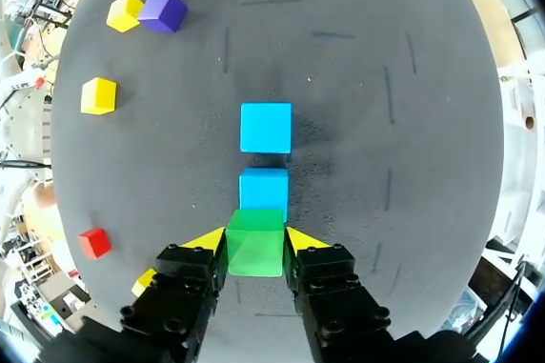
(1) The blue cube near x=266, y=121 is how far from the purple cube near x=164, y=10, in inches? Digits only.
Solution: 5.2
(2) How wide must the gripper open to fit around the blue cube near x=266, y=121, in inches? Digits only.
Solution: 1.2
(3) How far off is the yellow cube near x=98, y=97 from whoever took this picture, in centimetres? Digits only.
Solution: 13.8
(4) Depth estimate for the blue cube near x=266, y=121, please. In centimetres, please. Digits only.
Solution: 11.8
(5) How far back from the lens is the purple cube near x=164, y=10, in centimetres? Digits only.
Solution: 12.0
